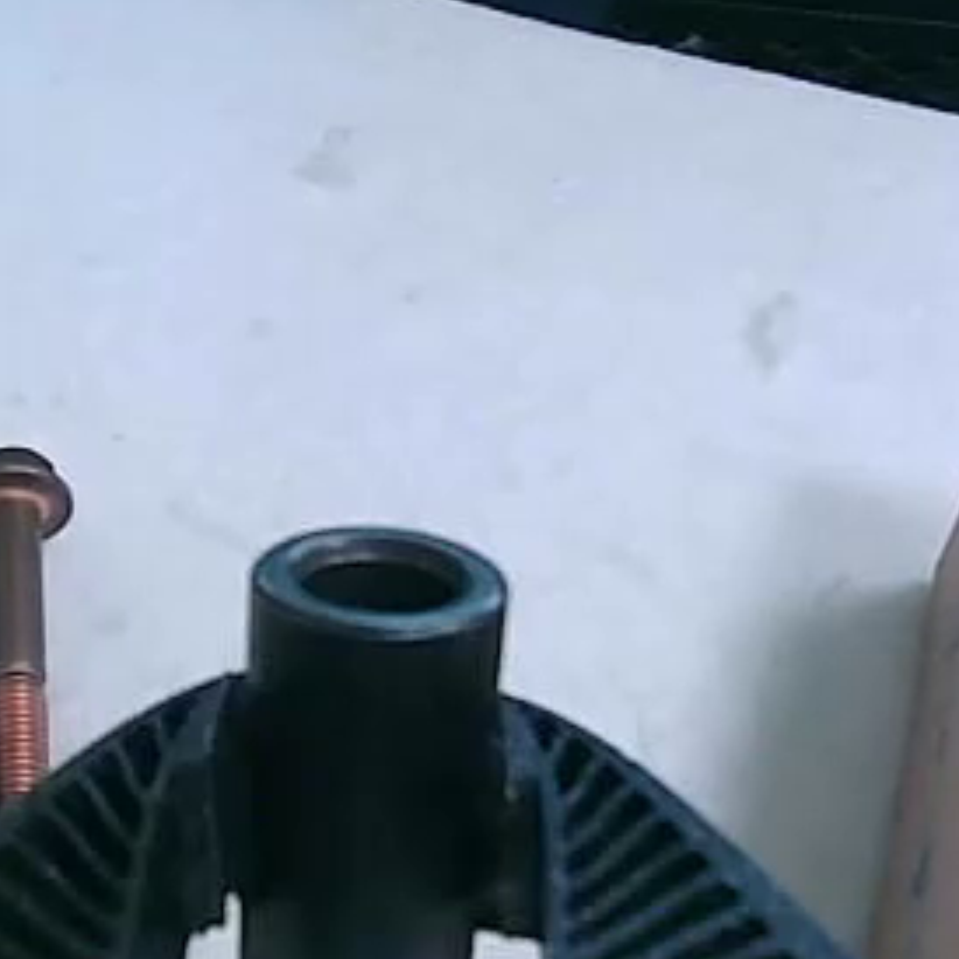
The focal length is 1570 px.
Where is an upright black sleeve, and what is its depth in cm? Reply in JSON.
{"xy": [376, 782], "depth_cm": 11.8}
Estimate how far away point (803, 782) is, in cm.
25.6
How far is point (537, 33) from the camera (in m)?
0.424
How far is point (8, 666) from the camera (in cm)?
24.4
